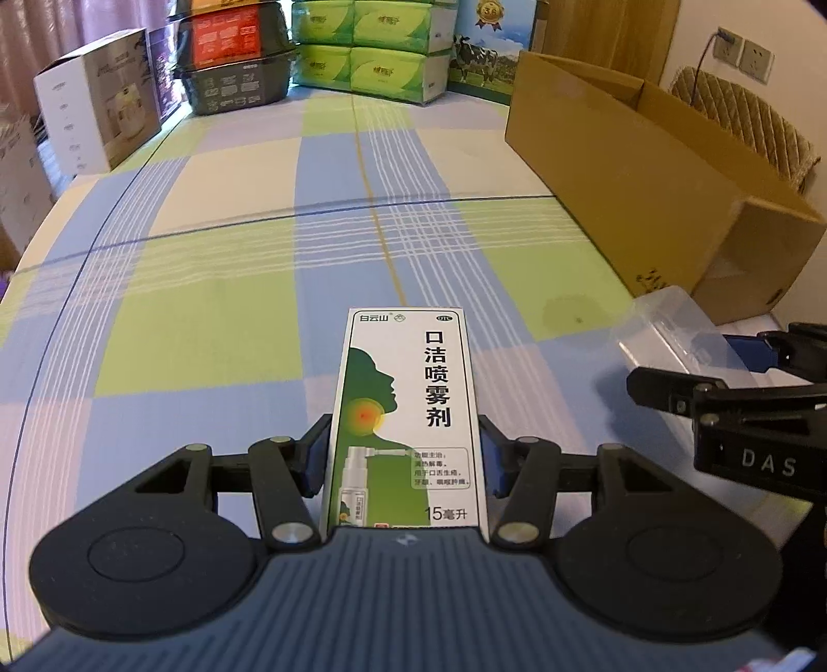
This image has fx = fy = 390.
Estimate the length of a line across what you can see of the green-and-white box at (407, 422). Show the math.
Actual span: about 5.2 cm
Edges: (333, 420), (477, 424)
Span in pixels = sqrt((477 - 333)^2 + (424 - 420)^2) = 144 px
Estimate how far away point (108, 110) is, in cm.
32.7
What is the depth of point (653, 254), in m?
0.242
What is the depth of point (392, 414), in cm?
13.7
